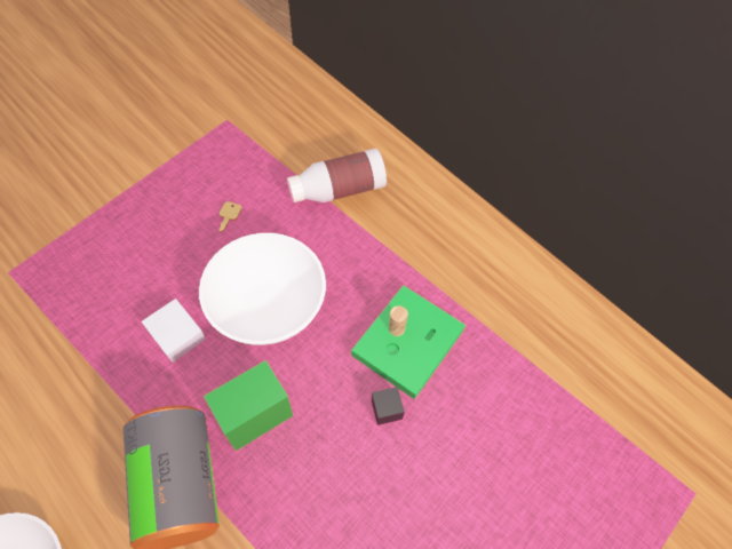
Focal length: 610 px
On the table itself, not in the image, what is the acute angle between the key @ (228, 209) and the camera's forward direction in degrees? 16 degrees
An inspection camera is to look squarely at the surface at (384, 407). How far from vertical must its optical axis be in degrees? 0 degrees
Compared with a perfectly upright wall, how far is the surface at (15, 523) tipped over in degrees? 33 degrees
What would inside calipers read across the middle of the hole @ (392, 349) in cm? 1.3 centimetres
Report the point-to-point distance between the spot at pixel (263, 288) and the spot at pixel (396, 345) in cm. 16.3 centimetres
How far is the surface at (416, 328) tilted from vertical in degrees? 90 degrees
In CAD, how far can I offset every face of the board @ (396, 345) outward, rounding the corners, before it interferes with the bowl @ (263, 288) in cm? 5.2 centimetres
